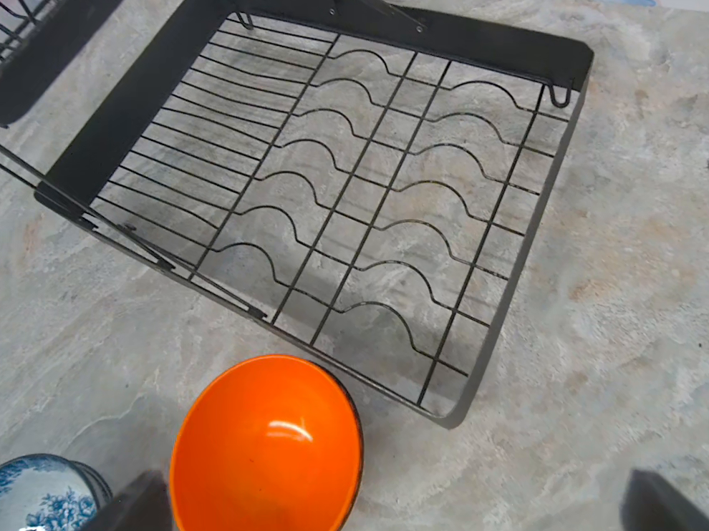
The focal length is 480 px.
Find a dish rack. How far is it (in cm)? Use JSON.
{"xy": [317, 153], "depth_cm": 46.1}
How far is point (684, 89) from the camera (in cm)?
41.4
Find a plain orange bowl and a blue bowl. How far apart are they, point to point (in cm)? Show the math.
Plain orange bowl: pixel (265, 475), depth ~ 31.6 cm
Blue bowl: pixel (36, 499), depth ~ 32.8 cm
Difference across the image ~ 16.1 cm
Depth difference = 32.8 - 31.6 = 1.2 cm
Distance = sqrt(difference across the image**2 + depth difference**2) = sqrt(16.1**2 + 1.2**2) = 16.1 cm
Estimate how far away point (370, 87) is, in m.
0.467
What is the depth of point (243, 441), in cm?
31.7
